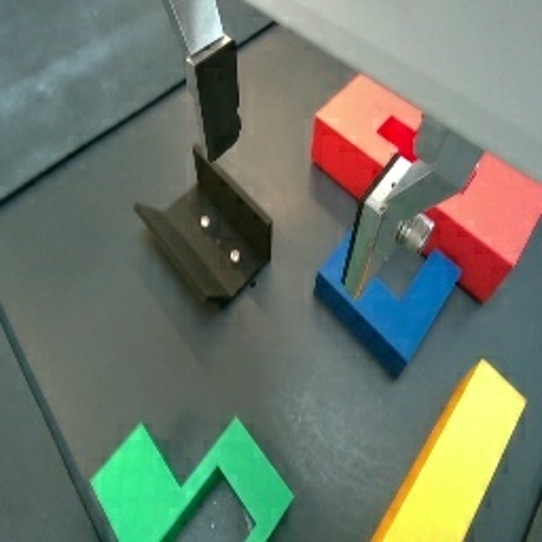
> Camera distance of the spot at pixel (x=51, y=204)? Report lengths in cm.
Its depth is about 39cm.
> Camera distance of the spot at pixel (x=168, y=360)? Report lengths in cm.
Its depth is about 31cm.
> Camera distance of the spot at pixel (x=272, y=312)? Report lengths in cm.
Its depth is about 33cm.
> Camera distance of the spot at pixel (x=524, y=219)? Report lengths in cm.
Its depth is about 31cm.
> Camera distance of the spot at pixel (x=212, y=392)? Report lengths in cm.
Its depth is about 29cm.
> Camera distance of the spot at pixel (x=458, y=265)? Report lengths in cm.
Its depth is about 33cm.
